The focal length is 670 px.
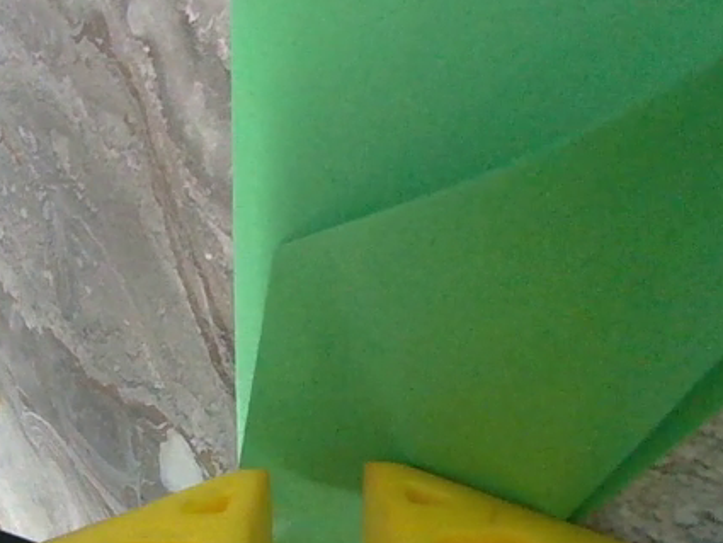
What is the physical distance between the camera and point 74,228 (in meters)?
0.15

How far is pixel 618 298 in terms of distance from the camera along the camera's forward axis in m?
0.06

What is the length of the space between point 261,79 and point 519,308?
4.7cm

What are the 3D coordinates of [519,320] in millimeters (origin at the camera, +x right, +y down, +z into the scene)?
(16, 5, 71)

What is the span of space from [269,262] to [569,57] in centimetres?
5.2

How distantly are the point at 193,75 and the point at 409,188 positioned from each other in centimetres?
4.6

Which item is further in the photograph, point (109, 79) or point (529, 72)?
point (109, 79)

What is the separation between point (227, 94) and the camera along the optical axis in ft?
0.32

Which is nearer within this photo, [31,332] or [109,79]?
[109,79]

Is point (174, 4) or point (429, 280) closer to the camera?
point (429, 280)

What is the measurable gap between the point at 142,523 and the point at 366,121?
0.05 metres

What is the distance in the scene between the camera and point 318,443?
96 millimetres

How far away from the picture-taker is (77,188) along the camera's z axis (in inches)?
5.61

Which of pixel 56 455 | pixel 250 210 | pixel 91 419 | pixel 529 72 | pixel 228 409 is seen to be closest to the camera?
pixel 529 72

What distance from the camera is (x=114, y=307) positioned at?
14.3cm

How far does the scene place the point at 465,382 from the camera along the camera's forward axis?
7.8cm

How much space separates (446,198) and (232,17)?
0.04 m

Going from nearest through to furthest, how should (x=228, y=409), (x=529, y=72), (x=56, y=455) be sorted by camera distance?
(x=529, y=72)
(x=228, y=409)
(x=56, y=455)

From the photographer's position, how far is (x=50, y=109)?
0.468ft

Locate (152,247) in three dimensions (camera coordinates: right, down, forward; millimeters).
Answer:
(-40, -5, 125)

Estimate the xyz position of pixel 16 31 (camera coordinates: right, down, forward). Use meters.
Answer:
(-0.080, -0.055, 0.145)

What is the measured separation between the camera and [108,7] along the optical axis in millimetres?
116
